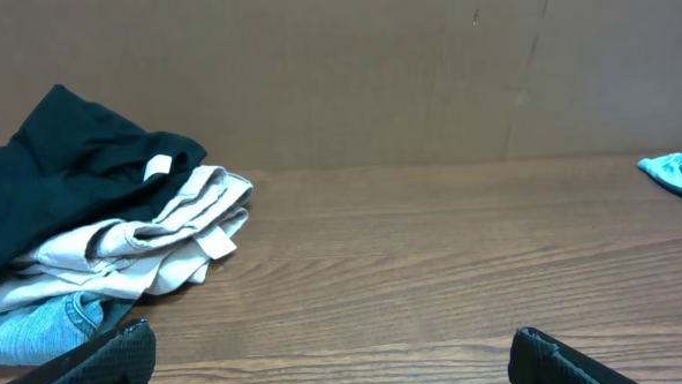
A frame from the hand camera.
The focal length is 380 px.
### Judging by the photo, are the gripper fingertips left of the black garment at pixel <53, 182> or right of it?
right

### Looking at the image, is the cloth at pixel <25, 336> to the left or to the right of the gripper's fingertips?
left

### To get the black garment at pixel <53, 182> to the cloth at pixel <25, 336>, which way does it have to go in the frame: down or up?
down

